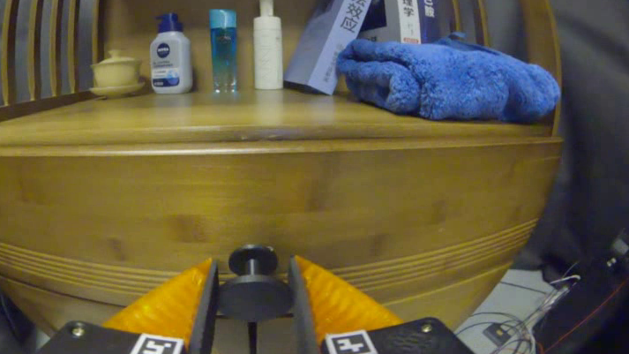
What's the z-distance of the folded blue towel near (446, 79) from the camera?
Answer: It's roughly 16.0 centimeters from the lens.
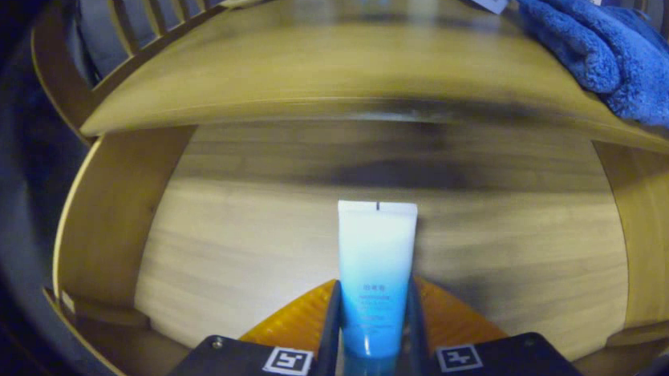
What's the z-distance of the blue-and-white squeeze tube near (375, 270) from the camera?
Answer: It's roughly 12.7 centimeters from the lens.
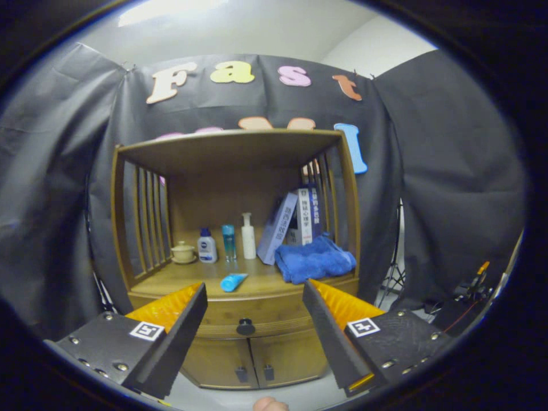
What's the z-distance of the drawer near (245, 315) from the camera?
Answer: It's roughly 31.6 centimeters from the lens.
